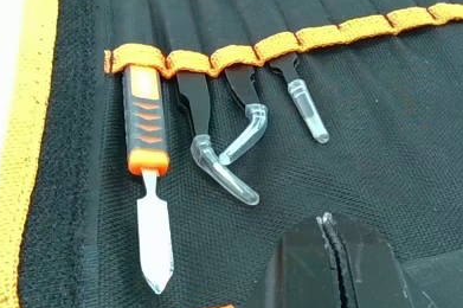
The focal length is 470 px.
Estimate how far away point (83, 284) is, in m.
0.094
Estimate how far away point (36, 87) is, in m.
0.127
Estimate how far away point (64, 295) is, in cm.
9.2
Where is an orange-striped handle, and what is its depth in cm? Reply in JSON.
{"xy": [143, 97], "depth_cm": 12.7}
